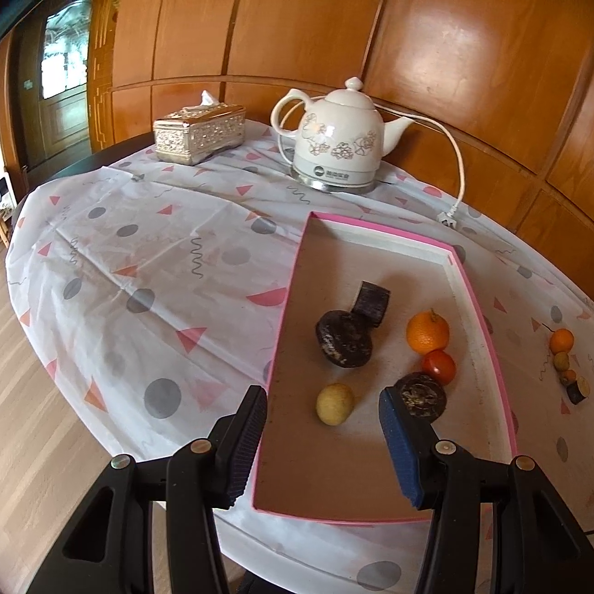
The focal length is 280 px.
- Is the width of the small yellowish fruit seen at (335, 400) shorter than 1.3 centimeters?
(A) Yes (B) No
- (B)
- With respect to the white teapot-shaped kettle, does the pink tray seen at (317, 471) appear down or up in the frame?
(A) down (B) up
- (A)
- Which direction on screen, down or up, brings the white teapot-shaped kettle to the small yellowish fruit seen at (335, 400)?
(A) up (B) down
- (B)
